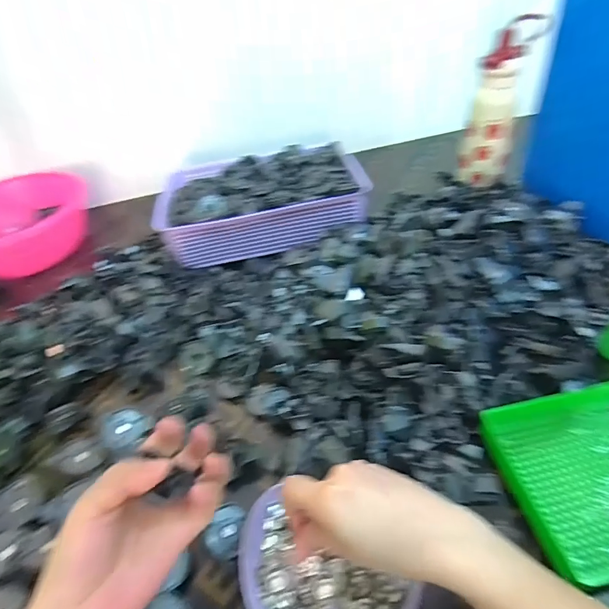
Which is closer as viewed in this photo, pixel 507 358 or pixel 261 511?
pixel 261 511

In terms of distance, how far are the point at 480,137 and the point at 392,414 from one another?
18.77 inches

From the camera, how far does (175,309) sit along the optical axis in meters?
0.578

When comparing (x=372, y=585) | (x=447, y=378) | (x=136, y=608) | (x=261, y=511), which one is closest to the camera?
(x=136, y=608)

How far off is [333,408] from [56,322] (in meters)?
0.393

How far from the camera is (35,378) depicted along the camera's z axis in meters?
0.510

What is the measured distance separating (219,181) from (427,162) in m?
0.443

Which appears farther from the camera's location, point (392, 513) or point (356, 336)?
point (356, 336)

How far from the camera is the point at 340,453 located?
383 mm

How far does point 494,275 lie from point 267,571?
38.4cm

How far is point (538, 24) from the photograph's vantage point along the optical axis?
55.8 cm

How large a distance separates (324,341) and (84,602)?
308 mm

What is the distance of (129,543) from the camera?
245mm

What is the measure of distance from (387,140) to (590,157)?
36.5cm

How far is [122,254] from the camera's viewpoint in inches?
26.38

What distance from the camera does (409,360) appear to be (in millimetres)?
430

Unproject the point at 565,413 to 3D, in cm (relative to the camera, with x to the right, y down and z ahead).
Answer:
(26.5, 11.1, 40.9)

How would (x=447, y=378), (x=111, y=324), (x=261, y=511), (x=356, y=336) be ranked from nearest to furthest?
(x=261, y=511), (x=447, y=378), (x=356, y=336), (x=111, y=324)

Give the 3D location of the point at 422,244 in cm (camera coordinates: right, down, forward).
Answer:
(15.0, -7.6, 51.2)

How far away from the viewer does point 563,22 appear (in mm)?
542

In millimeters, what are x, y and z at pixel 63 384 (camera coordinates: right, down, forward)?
(-299, 99, 500)

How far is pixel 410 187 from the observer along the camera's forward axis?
806 millimetres

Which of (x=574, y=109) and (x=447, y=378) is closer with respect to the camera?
(x=447, y=378)
